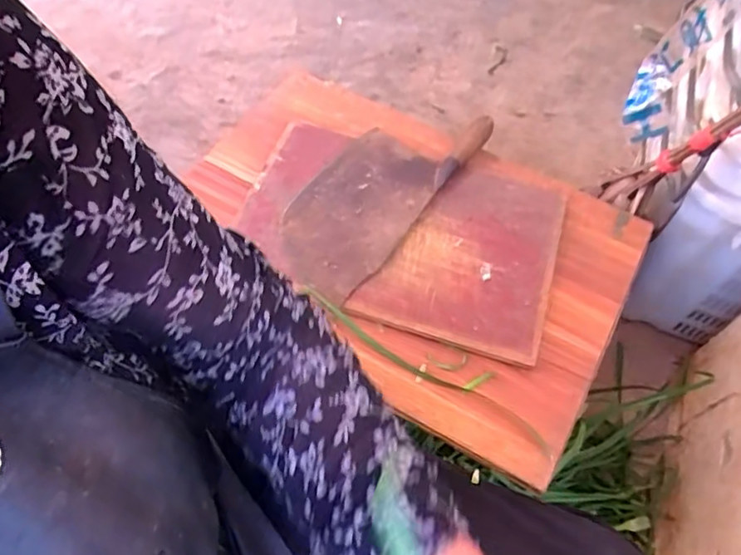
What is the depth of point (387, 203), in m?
0.729
